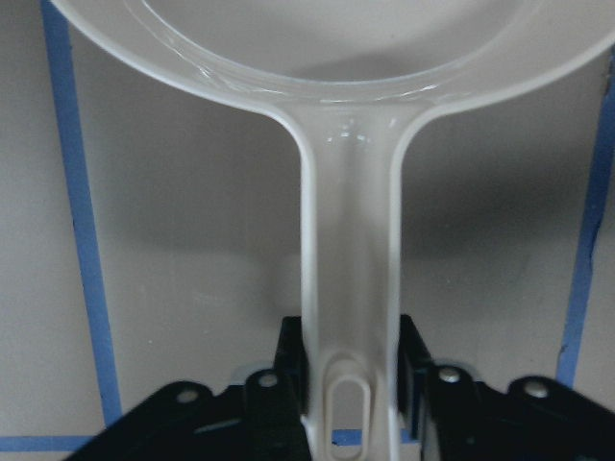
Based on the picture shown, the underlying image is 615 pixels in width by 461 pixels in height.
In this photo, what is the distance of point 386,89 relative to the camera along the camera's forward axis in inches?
7.57

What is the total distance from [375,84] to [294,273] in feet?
0.308

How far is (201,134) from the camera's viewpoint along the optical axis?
19.8cm

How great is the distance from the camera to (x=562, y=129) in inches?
7.96

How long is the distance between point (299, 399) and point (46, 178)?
153 millimetres

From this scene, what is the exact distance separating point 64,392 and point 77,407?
0.011 meters

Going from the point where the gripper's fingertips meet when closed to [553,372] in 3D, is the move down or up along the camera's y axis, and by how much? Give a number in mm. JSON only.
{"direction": "down", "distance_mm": 37}

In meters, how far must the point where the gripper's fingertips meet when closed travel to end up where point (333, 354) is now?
0.008

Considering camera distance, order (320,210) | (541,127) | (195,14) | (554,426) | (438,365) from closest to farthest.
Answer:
(554,426) → (438,365) → (320,210) → (195,14) → (541,127)

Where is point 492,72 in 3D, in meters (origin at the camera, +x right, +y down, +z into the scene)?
(0.068, -0.060, 0.172)

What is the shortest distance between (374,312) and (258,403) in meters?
0.064

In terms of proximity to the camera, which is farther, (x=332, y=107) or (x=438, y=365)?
(x=332, y=107)

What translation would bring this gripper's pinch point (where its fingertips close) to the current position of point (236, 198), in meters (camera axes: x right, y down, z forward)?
(-0.047, -0.053, 0.046)

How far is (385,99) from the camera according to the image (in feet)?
0.616

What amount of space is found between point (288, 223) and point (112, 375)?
0.394 ft

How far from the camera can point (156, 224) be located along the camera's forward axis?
0.681 ft

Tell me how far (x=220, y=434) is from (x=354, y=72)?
0.502ft

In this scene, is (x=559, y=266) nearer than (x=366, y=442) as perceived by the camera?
No

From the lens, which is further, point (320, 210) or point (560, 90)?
point (560, 90)

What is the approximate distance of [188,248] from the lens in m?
0.211

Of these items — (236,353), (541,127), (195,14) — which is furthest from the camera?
(236,353)

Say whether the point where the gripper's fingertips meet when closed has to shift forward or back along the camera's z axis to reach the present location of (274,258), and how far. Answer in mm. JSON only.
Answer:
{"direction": "forward", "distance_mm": 55}

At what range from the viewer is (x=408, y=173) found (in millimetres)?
205

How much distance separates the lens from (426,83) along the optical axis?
193mm

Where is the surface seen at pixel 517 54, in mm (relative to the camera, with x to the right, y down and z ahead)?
(79, -68, 174)

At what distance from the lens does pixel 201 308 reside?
22.0 centimetres

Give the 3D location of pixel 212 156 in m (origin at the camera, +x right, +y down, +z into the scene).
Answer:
(-0.046, -0.033, 0.200)
